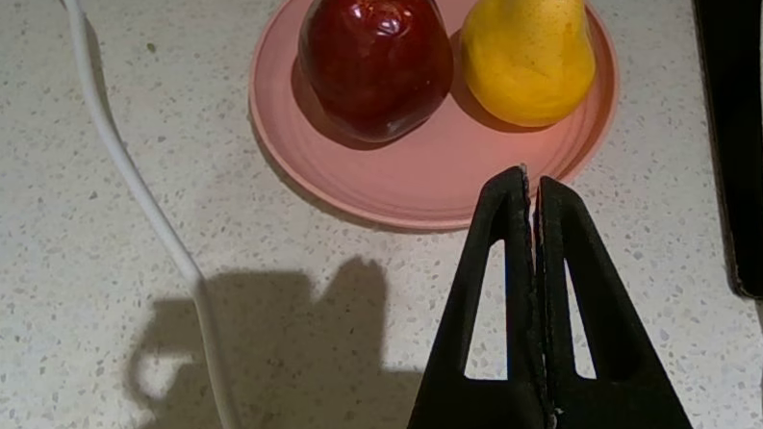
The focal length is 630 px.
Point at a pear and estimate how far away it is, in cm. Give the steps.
Location: (528, 46)
Endpoints: (459, 61), (591, 38)
Size in pixels = sqrt((591 - 459)^2 + (61 - 38)^2) = 134 px
Actual size ≈ 6.6 cm
Distance = focal length * actual size / size in pixels = 630 * 6.6 / 134 = 31.0 cm
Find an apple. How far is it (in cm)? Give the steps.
Location: (374, 48)
Endpoints: (309, 88), (440, 11)
Size in pixels = sqrt((440 - 309)^2 + (88 - 11)^2) = 152 px
Actual size ≈ 7.0 cm
Distance = focal length * actual size / size in pixels = 630 * 7.0 / 152 = 29.0 cm
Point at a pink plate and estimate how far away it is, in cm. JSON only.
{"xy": [423, 183], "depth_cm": 32.5}
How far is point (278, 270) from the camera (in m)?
0.303
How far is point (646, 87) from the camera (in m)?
0.371
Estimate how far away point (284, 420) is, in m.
0.271
